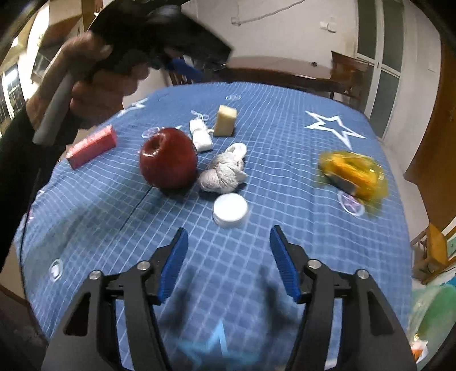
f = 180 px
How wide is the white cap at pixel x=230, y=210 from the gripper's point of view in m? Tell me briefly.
Looks like 0.036 m.
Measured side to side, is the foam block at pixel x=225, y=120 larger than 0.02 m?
yes
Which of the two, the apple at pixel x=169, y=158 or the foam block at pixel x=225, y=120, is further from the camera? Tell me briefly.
The foam block is the farther one.
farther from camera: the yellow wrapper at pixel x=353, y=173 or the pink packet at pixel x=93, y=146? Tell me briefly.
The more distant is the pink packet.
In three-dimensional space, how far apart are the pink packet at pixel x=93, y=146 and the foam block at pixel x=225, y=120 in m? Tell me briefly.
Best guess: 0.275 m.
